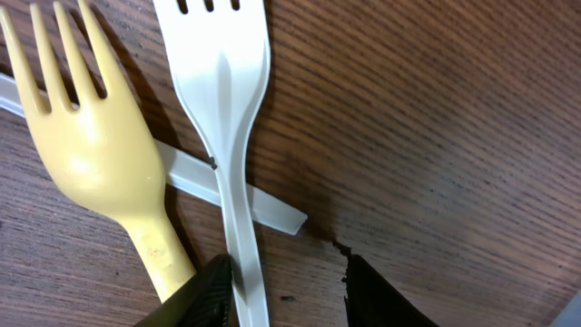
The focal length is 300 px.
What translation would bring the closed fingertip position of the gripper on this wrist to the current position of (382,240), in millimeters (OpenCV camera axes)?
(34, -6, 13)

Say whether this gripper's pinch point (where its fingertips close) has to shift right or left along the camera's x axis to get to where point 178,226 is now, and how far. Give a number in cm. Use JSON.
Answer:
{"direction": "left", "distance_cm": 3.6}

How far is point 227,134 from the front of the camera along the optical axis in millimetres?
81

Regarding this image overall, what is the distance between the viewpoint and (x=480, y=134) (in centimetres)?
9.9

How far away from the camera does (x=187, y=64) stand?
7.5cm

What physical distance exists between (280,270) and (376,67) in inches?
2.97

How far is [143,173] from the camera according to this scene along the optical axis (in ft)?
0.253

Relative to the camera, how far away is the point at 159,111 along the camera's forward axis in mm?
83

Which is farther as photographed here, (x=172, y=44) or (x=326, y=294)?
(x=326, y=294)

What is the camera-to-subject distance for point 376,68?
87 millimetres

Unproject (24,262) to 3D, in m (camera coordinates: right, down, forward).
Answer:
(-0.085, 0.031, 0.092)

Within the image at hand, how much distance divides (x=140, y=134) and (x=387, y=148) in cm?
7.3

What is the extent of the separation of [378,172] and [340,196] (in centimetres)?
1.5

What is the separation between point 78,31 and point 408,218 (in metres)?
0.115

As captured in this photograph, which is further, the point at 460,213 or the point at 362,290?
the point at 460,213

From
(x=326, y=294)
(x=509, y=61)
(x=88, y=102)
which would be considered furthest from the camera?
(x=326, y=294)

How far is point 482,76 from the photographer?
92mm

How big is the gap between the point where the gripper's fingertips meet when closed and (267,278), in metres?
0.016

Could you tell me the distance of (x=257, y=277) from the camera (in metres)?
0.100

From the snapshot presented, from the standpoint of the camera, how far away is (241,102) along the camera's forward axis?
7.9 cm

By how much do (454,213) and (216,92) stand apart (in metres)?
0.094

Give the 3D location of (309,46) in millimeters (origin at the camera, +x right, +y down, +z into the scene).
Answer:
(5, -33, 82)

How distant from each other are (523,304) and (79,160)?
0.584ft

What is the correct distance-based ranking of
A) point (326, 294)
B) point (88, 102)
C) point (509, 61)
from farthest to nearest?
point (326, 294) > point (509, 61) > point (88, 102)

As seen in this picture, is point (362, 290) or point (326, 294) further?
point (326, 294)

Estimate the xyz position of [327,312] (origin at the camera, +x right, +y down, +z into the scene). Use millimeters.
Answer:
(14, 59, 117)

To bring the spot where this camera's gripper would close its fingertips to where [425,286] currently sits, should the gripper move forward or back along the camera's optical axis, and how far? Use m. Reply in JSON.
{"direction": "forward", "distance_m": 0.024}
